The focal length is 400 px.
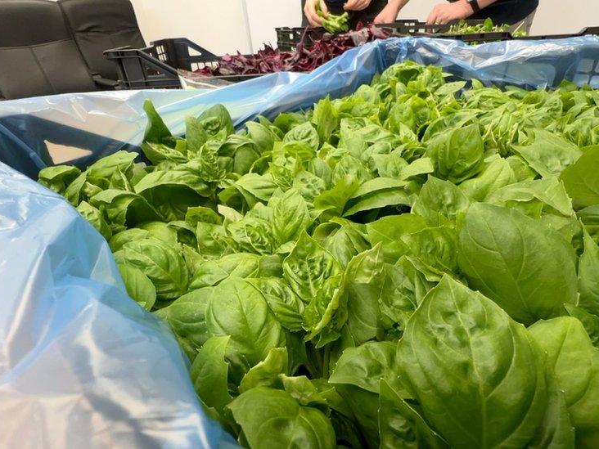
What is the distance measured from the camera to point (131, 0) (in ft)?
9.12

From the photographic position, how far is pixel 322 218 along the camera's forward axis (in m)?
0.44

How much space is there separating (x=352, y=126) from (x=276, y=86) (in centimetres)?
28

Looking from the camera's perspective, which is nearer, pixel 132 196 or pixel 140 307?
pixel 140 307

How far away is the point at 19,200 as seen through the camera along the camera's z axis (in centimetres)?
34

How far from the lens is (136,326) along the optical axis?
239mm

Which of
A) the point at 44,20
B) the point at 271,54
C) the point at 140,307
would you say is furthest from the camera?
the point at 44,20

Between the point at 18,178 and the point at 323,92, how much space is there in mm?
606

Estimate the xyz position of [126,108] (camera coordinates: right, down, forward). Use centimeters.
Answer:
(-30, -20, 70)

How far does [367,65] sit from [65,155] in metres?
0.68

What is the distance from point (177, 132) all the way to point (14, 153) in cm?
24

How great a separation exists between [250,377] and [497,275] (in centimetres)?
18

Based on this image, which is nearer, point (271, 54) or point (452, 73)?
point (452, 73)

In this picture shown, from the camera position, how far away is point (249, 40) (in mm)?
3235

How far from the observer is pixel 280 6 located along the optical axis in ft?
9.68

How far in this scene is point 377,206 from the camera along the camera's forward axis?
41 cm

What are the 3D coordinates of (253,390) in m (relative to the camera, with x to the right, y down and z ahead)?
(-0.03, 0.10, 0.24)

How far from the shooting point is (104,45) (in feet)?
7.65

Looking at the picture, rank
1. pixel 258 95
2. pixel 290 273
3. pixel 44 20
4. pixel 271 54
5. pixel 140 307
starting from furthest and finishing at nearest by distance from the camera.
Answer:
1. pixel 44 20
2. pixel 271 54
3. pixel 258 95
4. pixel 290 273
5. pixel 140 307

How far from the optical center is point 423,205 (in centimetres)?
38

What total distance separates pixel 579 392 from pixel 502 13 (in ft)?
6.78

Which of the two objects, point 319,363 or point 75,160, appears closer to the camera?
point 319,363

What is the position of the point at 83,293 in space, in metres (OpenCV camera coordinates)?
(-0.13, 0.04, 0.25)
